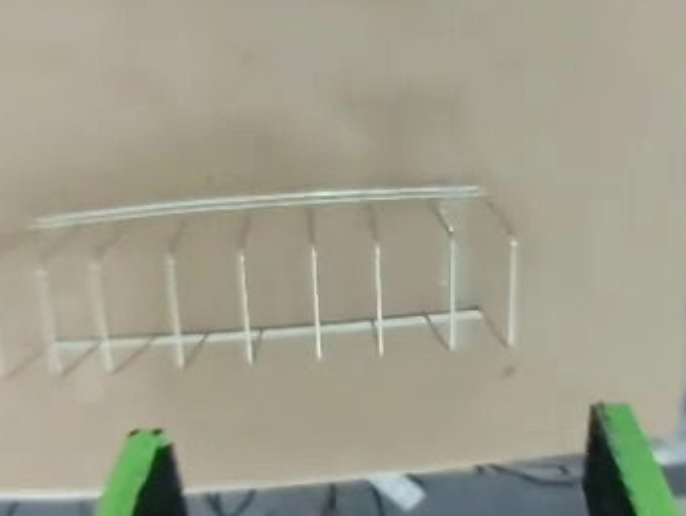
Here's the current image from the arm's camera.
Input: i need the depth for pixel <89, 147>
Answer in m. Roughly is fine. Return JSON.
Output: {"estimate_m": 0.45}
Input: Would you say pixel <72, 167> or pixel <536, 495> is farther from the camera? Return JSON.
Output: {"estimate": "pixel <536, 495>"}
Input: For this image, determine the depth of pixel <12, 273>. Answer in m. Roughly is fine. Return JSON.
Output: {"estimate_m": 0.47}
Input: Based on this photo, what's the distance between pixel <536, 495> and pixel <58, 485>? Answer in m. Roughly is fine. Return JSON.
Output: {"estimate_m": 1.31}
Input: I'd like to know the distance between pixel <89, 147> and pixel <36, 279>. Answer in m. Roughly is fine. Return JSON.
Output: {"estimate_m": 0.10}
